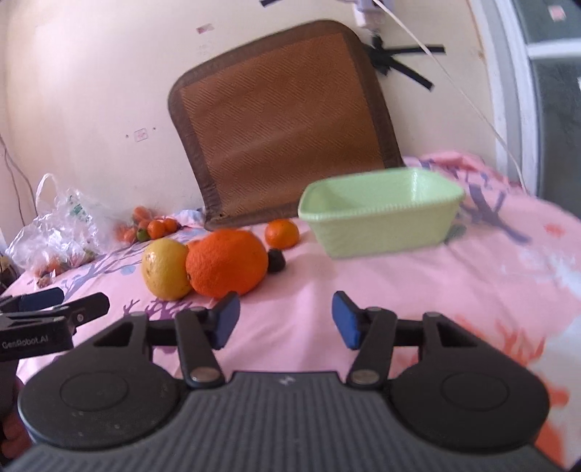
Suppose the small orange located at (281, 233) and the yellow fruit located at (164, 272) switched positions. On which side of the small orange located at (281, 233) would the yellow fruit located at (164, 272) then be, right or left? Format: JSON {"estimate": "right"}
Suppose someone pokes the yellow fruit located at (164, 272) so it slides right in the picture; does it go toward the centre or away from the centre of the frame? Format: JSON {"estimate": "toward the centre"}
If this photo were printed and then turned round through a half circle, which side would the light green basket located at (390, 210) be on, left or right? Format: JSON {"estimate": "left"}
